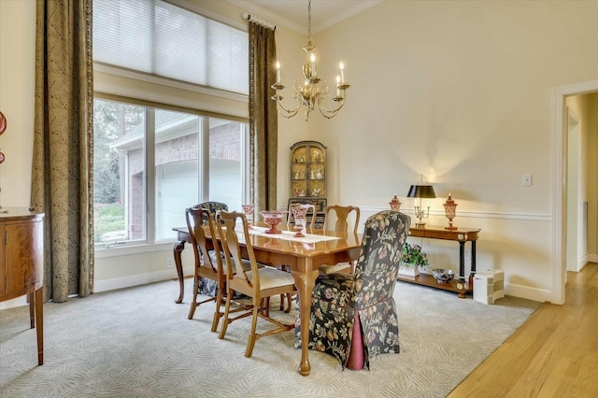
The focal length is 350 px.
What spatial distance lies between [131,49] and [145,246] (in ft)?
7.69

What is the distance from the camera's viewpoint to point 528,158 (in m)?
3.66

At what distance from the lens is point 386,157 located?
493cm

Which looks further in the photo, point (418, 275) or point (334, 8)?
point (334, 8)

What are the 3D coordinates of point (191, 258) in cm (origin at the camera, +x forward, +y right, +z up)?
(468, -146, -80)

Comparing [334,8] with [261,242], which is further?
[334,8]

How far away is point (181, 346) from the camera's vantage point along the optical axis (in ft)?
8.24

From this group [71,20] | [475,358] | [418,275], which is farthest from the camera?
[418,275]

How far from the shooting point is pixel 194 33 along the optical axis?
465 centimetres

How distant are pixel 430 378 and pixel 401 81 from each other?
3.83 metres

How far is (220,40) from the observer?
489 cm

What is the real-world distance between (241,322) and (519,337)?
2.22 metres

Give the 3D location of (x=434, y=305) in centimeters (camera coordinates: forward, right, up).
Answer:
(342, 134, -106)

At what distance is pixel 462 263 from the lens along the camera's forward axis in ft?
12.7

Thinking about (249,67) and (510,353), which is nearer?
(510,353)

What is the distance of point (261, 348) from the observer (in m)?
2.48

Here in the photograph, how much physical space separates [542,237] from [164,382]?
373cm

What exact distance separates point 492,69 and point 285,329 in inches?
141

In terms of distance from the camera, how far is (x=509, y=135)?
3.79m

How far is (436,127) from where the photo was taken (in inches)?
173

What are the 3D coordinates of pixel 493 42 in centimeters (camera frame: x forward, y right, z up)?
(387, 218, 175)

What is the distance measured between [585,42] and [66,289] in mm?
5611

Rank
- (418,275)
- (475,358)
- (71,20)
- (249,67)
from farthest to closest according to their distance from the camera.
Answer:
(249,67) > (418,275) > (71,20) > (475,358)
